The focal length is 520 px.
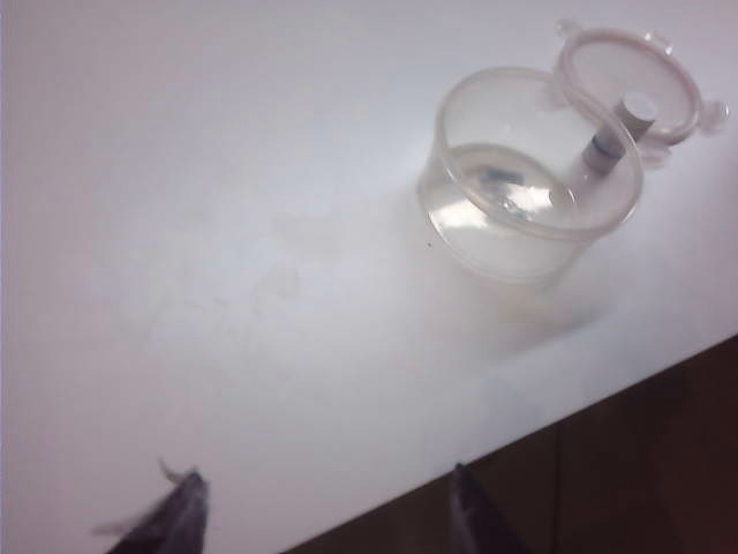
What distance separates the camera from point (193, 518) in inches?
3.65

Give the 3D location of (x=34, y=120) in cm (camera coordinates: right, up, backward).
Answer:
(-25.5, 11.7, -38.8)

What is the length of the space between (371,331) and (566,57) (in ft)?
1.253

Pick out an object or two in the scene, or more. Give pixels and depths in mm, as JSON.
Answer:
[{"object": "box", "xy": [533, 173], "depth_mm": 463}]

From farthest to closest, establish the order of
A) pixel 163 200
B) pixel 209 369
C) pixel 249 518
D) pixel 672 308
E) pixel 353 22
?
pixel 353 22, pixel 672 308, pixel 163 200, pixel 209 369, pixel 249 518

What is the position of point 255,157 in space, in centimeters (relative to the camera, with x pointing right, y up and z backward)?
(-9.7, 9.5, -41.3)

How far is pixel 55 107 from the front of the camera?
398 millimetres

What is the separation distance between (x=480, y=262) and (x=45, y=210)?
31.1cm

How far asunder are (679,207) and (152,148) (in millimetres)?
453

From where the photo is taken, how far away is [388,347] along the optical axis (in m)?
0.358

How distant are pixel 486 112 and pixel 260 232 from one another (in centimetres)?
23.5

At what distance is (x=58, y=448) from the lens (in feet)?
0.954

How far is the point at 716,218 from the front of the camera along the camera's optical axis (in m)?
0.480

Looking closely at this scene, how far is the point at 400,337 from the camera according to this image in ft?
1.192

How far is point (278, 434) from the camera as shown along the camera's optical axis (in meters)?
0.317

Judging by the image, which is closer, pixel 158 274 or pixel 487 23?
pixel 158 274

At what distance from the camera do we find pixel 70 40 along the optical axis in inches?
16.98

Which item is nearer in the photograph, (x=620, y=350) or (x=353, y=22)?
(x=620, y=350)
